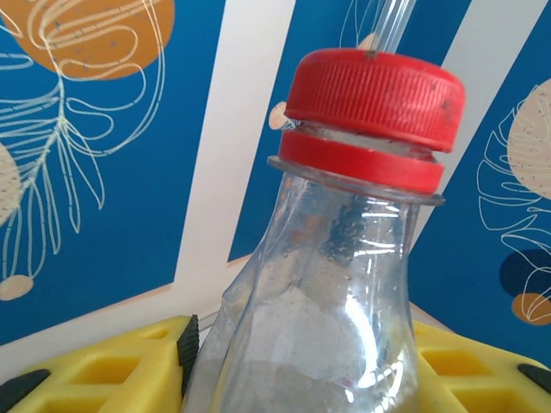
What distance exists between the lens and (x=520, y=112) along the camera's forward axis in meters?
0.568

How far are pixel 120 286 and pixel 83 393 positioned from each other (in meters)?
0.504

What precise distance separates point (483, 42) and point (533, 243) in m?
0.362

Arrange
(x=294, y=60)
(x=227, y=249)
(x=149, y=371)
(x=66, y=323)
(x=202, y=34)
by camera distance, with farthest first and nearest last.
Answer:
(x=227, y=249)
(x=294, y=60)
(x=66, y=323)
(x=202, y=34)
(x=149, y=371)

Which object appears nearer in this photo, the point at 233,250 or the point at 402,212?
the point at 402,212

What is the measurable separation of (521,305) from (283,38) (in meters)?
0.620

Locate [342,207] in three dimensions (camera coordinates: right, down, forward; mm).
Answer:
(14, 0, 74)

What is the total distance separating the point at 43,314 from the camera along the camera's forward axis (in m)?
0.438

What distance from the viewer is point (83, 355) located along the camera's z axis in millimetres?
69

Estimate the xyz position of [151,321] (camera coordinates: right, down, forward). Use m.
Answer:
(-0.223, 0.206, 0.601)

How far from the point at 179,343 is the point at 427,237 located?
2.340ft

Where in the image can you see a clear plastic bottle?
(344,283)

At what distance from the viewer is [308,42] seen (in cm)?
54.8

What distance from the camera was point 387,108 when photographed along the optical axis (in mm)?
68

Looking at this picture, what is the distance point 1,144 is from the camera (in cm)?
31.7

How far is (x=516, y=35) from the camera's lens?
1.823 feet

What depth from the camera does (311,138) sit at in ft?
0.244
